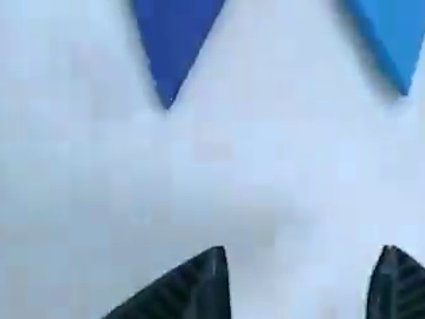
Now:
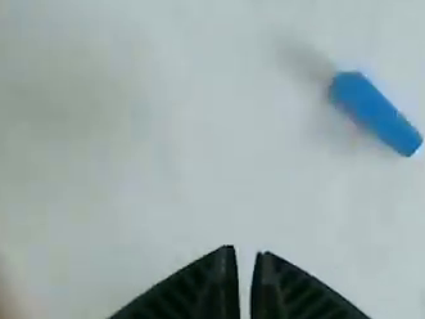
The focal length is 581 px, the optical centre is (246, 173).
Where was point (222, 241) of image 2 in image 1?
out of view
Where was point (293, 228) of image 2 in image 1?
out of view
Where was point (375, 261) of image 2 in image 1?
out of view
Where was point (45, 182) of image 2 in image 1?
out of view
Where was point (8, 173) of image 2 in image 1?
out of view
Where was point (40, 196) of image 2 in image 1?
out of view
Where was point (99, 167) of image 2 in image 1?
out of view
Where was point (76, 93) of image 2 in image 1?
out of view
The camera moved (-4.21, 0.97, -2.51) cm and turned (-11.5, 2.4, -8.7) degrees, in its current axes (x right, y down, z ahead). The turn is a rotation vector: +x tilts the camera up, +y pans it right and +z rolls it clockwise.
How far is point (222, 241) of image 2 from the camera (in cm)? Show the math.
Same point in image 1: out of view, so can't triangulate
Estimated depth ≈ 21.0 cm
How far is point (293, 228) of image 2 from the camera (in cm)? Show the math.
Same point in image 1: out of view, so can't triangulate
Estimated depth ≈ 20.6 cm
